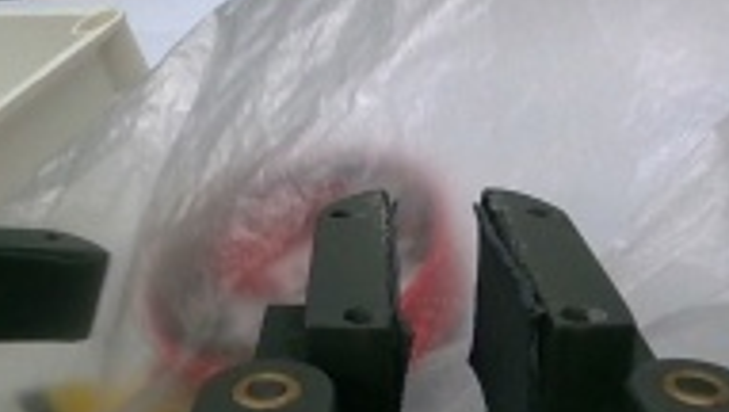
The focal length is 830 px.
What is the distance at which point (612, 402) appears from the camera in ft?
0.245

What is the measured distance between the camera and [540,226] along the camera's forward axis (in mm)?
95

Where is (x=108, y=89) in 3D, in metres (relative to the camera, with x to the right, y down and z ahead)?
(-0.089, -0.041, 0.294)

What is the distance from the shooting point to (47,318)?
0.561 feet

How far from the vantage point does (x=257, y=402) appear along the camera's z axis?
0.069 metres

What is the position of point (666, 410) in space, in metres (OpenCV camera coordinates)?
(0.025, 0.017, 0.068)

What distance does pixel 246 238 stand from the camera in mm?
175

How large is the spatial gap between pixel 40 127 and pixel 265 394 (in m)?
0.227

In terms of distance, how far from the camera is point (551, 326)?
7.5 cm

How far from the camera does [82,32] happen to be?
0.304m

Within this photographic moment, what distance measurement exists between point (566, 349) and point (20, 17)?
30.6cm

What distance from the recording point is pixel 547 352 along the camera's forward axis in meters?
0.075

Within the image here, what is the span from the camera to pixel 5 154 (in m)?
0.263

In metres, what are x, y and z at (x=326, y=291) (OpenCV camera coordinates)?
(-0.004, 0.009, 0.083)
